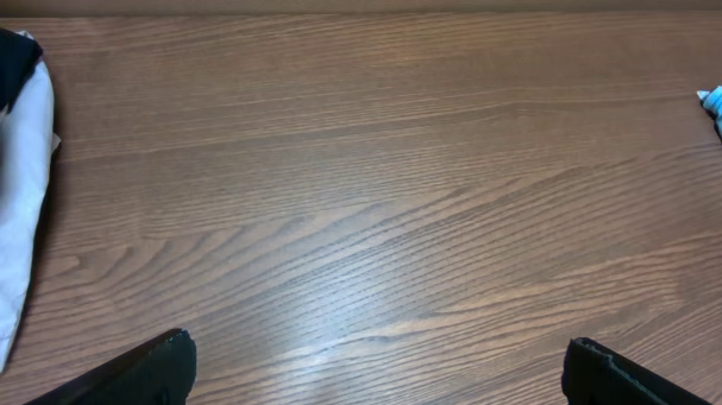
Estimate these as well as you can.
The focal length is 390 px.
The black garment @ <19, 48> is located 404 millimeters from the end effector's fingertips.
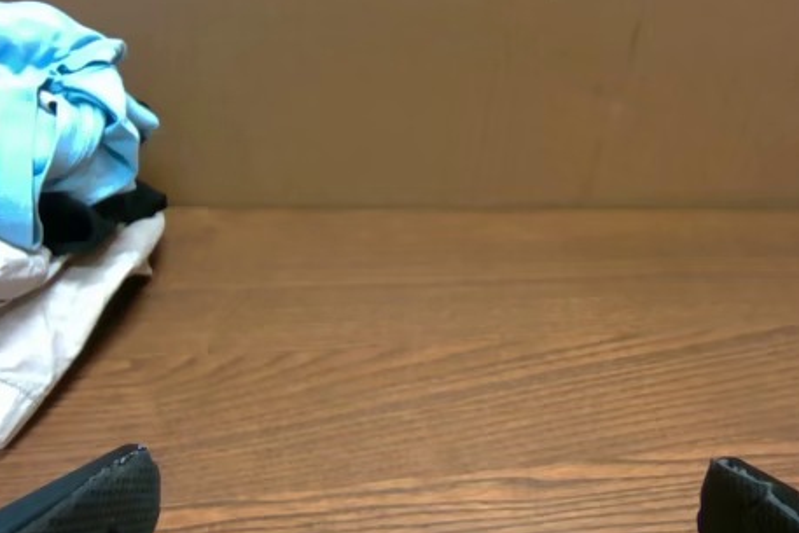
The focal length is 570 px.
The black garment @ <79, 224> is located 325 millimeters from the end effector's fingertips.
